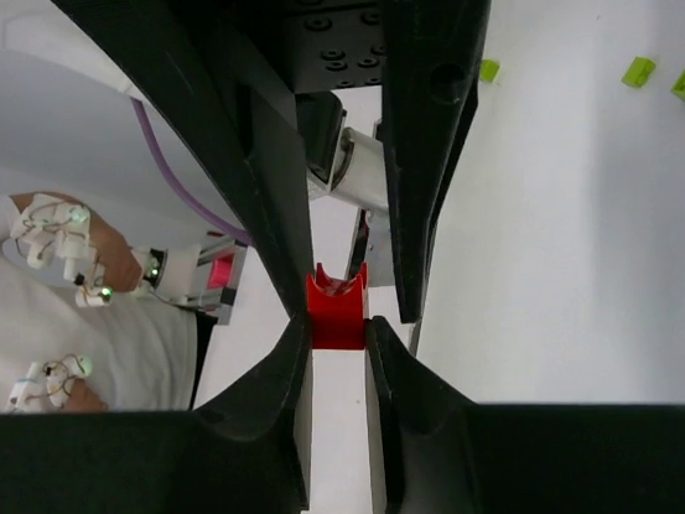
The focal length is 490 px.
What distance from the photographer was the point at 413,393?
0.285 feet

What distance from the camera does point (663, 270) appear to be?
9.81 inches

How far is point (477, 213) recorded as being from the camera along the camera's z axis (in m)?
0.388

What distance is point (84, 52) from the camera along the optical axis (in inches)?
12.15

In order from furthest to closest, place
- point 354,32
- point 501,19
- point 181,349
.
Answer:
point 181,349 > point 501,19 > point 354,32

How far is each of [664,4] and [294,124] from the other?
28.0cm

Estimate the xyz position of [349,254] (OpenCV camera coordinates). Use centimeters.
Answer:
(0.8, -0.3, 53.8)

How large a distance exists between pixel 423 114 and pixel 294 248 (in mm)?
54

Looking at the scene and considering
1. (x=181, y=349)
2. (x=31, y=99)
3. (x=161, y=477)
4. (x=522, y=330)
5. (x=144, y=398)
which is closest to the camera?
(x=161, y=477)

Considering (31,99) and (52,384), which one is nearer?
(52,384)

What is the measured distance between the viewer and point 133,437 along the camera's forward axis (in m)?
0.033

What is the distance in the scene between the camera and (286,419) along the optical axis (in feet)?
0.247

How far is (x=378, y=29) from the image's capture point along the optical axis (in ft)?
0.412

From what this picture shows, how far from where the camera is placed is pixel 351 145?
0.430 m

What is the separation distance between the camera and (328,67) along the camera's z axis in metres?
0.143

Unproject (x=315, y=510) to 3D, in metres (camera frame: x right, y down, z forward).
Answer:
(-0.026, 0.238, 0.457)

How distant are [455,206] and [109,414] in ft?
1.314

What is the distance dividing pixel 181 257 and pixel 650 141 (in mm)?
1011

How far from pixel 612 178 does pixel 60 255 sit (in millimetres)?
887

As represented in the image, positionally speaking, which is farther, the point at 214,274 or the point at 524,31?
the point at 214,274

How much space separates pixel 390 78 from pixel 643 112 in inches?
9.97

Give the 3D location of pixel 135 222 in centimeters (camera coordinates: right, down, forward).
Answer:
(-80.4, -13.6, 189.8)

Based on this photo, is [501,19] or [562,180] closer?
[562,180]
